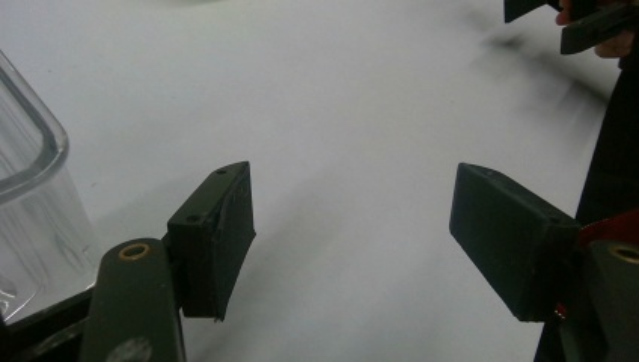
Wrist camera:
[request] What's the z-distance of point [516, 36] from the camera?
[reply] 14.0 in.
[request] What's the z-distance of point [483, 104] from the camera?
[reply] 10.3 in.
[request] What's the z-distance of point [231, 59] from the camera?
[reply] 7.6 in.
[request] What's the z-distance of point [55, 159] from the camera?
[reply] 5.1 in.
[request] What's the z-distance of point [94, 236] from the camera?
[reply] 4.8 in.
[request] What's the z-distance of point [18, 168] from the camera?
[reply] 4.9 in.
